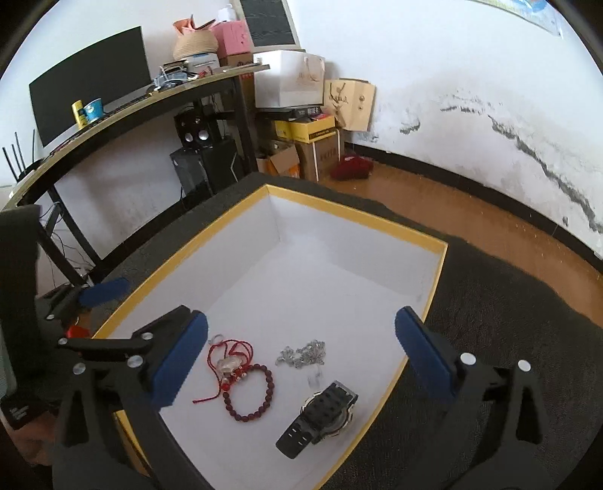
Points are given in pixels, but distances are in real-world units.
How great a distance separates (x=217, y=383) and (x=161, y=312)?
0.351 ft

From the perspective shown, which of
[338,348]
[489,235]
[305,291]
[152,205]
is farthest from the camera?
[152,205]

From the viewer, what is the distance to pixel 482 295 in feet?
0.849

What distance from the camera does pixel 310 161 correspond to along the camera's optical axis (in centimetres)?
127.1

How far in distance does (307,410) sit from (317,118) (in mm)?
1288

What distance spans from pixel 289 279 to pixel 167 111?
0.696m

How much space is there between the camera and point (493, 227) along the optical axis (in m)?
0.957

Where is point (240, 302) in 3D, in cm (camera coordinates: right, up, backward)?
(-8.6, -7.5, -30.5)

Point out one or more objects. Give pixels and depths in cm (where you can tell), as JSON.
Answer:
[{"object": "red cord necklace", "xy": [230, 358]}, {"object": "bead bracelet", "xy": [249, 394]}, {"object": "black watch", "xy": [320, 418], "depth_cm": 14.3}, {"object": "yellow-rimmed box", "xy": [351, 217], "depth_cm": 25.3}, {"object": "crumpled silver chain", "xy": [303, 354]}]

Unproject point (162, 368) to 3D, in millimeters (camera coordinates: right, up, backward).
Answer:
(-48, -41, -61)

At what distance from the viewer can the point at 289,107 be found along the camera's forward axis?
1.056 meters

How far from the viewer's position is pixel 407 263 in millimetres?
238

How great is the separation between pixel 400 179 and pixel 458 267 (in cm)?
120.2

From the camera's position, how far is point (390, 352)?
22.9cm

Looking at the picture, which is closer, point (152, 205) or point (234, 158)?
point (234, 158)

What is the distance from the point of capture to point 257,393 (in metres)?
0.214

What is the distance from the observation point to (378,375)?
0.213 m

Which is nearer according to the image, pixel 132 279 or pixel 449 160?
pixel 132 279
